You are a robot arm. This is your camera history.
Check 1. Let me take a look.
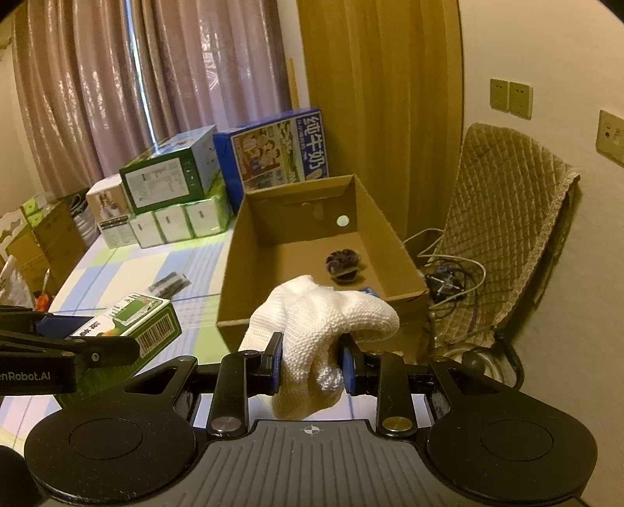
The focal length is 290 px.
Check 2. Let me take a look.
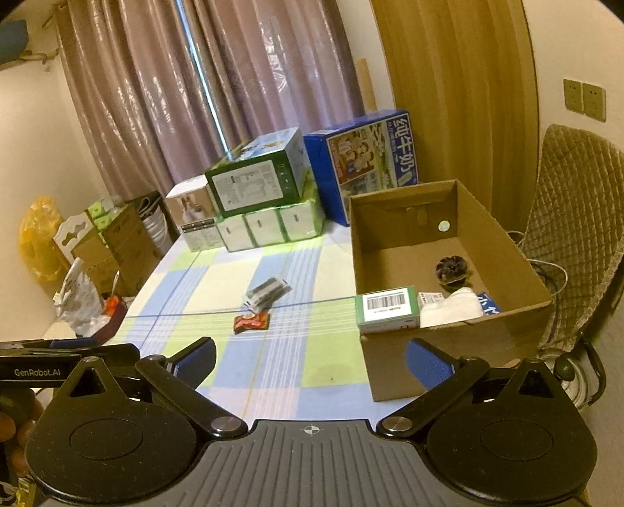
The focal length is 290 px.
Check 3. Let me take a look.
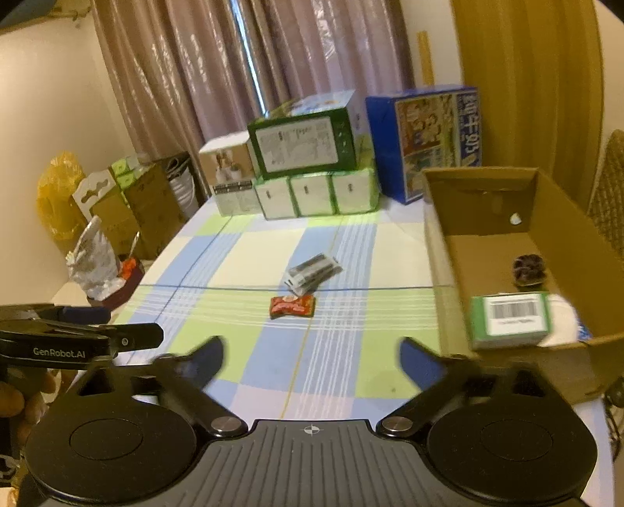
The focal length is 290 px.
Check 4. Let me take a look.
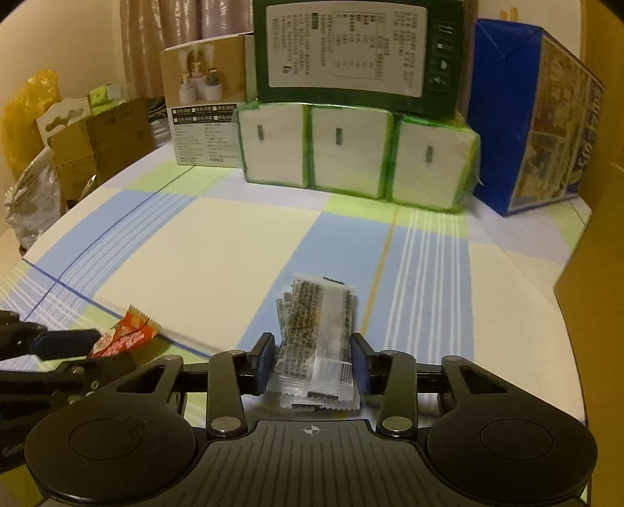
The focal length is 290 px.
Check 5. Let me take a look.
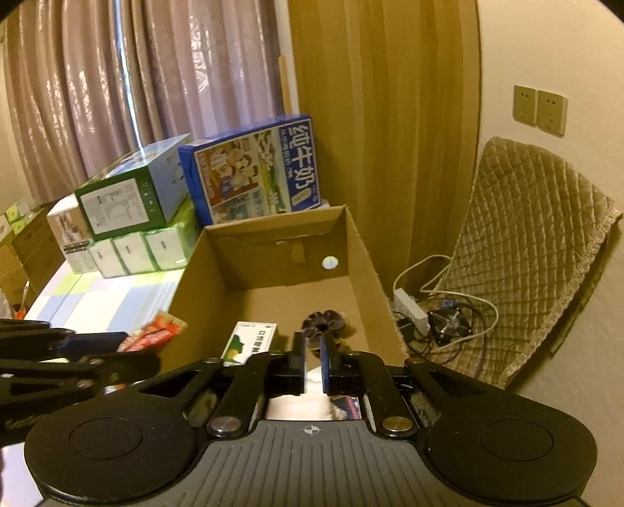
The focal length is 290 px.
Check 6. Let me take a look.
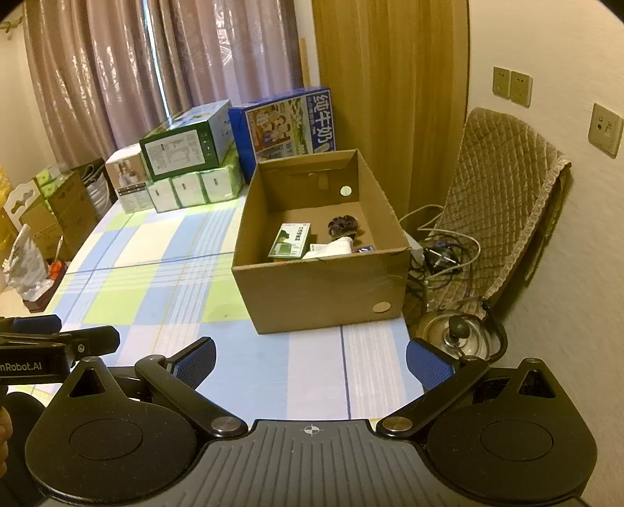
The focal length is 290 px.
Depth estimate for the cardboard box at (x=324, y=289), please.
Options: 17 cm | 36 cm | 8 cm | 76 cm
36 cm

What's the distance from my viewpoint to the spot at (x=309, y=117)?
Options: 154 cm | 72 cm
72 cm

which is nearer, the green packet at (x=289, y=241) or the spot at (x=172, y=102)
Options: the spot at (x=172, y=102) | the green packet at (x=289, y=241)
the green packet at (x=289, y=241)

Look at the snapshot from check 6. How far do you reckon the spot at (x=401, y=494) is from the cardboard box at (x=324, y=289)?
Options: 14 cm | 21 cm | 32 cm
32 cm

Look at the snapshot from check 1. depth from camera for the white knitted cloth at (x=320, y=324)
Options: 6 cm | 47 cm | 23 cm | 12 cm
12 cm

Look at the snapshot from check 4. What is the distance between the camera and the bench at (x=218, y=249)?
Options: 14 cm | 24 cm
24 cm

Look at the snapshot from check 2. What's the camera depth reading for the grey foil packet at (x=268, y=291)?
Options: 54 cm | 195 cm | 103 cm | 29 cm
54 cm

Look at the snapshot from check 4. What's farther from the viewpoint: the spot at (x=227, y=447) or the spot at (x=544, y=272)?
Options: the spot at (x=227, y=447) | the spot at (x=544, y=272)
the spot at (x=544, y=272)

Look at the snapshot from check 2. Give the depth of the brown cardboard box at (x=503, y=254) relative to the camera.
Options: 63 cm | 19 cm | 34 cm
34 cm

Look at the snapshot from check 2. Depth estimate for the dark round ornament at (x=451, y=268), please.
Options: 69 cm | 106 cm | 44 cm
44 cm

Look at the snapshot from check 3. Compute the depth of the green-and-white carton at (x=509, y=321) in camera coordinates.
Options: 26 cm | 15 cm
15 cm

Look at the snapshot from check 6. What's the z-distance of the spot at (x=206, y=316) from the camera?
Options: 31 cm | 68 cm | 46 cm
46 cm

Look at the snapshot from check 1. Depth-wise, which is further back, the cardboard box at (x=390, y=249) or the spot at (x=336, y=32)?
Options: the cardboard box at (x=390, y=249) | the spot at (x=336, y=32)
the spot at (x=336, y=32)

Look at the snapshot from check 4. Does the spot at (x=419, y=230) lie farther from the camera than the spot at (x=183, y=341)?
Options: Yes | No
Yes

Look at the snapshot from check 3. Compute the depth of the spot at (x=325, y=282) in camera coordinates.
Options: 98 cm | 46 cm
46 cm

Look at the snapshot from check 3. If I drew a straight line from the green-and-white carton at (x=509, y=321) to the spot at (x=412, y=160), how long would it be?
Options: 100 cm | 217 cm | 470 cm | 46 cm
46 cm

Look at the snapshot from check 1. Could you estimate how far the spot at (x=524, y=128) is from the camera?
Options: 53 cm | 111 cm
53 cm

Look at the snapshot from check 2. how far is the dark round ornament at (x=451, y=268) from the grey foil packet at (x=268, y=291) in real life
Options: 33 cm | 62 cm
33 cm

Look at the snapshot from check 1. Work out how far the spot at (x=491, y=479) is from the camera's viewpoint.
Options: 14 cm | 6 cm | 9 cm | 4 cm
4 cm

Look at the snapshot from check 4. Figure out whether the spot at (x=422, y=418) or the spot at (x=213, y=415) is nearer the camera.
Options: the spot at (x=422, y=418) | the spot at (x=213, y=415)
the spot at (x=213, y=415)

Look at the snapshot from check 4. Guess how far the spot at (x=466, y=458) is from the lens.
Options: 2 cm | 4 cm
4 cm

